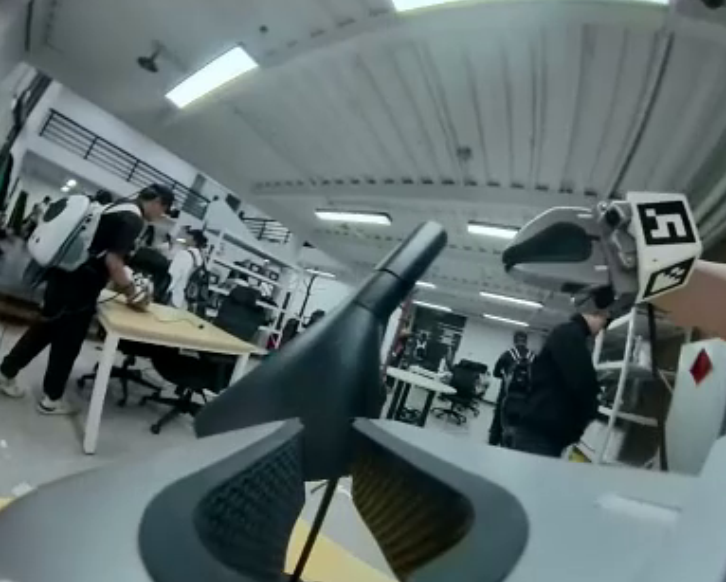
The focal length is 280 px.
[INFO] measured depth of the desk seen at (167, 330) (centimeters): 134
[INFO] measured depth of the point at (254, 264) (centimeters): 432
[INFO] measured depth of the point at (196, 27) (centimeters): 148
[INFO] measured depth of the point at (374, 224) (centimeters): 460
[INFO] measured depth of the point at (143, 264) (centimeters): 197
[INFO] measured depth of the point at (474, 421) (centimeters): 521
